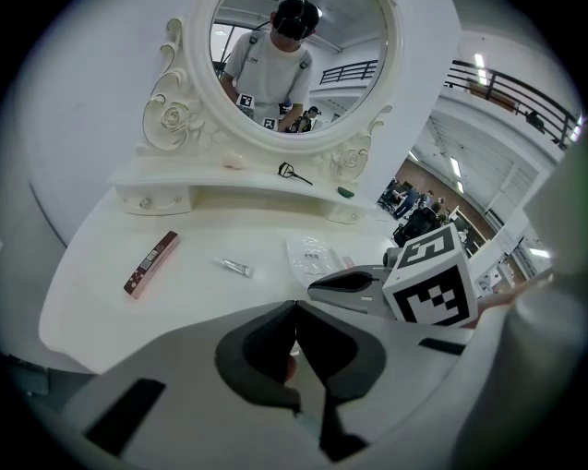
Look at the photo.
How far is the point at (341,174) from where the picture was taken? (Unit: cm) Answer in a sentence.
The point at (341,174) sits 45.6 centimetres from the camera.
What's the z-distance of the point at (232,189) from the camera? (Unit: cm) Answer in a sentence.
The camera is separated from the point at (232,189) by 37.1 centimetres.
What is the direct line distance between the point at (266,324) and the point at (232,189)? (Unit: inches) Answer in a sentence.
The 3D distance between the point at (266,324) and the point at (232,189) comes to 15.2 inches.
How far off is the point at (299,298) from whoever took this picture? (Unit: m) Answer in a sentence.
The camera is separated from the point at (299,298) by 0.227 metres.
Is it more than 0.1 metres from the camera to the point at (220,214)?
Yep.
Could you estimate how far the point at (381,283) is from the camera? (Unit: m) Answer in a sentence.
In this image, the depth of the point at (381,283) is roughly 0.141 metres.
